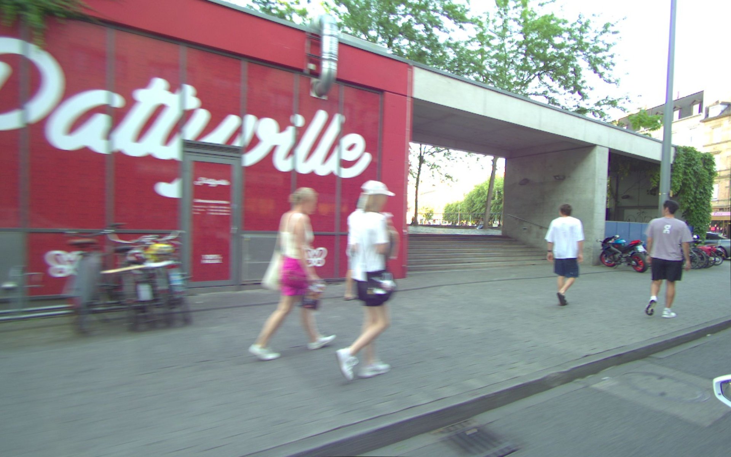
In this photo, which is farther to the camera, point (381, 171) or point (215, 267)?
point (381, 171)

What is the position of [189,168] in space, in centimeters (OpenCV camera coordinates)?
(-315, -105, 660)

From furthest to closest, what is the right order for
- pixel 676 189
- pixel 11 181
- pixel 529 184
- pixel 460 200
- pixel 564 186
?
pixel 460 200, pixel 676 189, pixel 529 184, pixel 564 186, pixel 11 181

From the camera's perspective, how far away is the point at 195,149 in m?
6.66

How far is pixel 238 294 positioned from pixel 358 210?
4.25 meters

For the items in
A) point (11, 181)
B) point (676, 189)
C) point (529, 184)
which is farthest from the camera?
point (676, 189)

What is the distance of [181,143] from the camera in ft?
21.3

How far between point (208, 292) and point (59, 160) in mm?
2990

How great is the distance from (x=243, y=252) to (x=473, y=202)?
50.6m

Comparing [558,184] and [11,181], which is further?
[558,184]

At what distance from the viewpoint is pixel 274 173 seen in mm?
7422

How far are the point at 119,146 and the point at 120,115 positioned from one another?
47 cm

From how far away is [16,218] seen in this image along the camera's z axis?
17.9ft

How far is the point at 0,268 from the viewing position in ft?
17.7

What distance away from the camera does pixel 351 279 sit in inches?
130

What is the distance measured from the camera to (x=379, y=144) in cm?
867

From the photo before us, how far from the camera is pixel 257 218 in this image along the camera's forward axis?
7290mm

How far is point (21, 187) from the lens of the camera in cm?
545

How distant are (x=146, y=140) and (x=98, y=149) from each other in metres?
0.68

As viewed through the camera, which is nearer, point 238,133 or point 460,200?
point 238,133

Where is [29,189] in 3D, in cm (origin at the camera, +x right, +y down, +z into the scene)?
(-498, -59, 552)

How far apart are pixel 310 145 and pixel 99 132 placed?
3575 mm

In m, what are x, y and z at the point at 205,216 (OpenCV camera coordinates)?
(-2.94, -0.27, 6.78)
